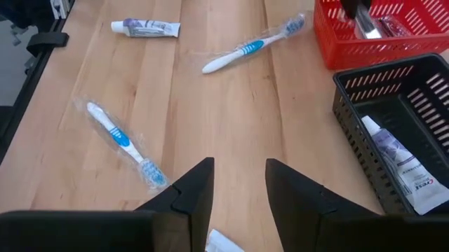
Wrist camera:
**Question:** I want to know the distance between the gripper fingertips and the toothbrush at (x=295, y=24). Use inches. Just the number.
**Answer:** 11.7

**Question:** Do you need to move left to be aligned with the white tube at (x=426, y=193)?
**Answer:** No.

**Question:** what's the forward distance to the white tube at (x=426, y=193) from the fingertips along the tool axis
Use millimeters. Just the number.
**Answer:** 78

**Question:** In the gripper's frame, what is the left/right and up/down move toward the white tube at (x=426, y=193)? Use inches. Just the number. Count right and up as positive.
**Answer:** (6.9, -2.9)

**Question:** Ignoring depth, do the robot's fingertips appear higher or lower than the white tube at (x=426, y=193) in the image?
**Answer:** Higher.

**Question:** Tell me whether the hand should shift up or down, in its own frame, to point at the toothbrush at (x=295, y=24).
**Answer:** up

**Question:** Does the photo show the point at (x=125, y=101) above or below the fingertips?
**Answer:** Above.

